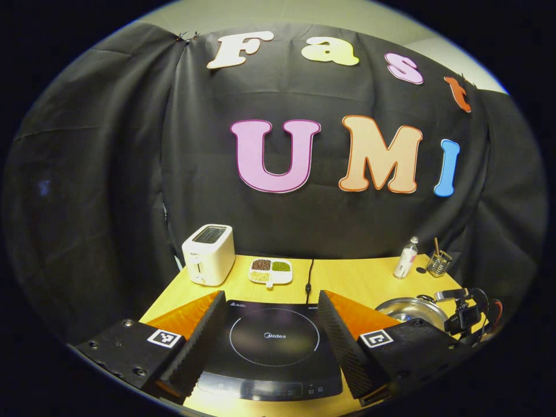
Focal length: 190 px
Distance from camera: which is greater, point column 174, row 248 or point column 380, row 200? point column 174, row 248
How far is point column 146, row 116 away from point column 213, row 233? Use cm. 64.3 centimeters
Depth comparison between point column 213, row 233 and point column 229, row 341: which is farther? point column 213, row 233
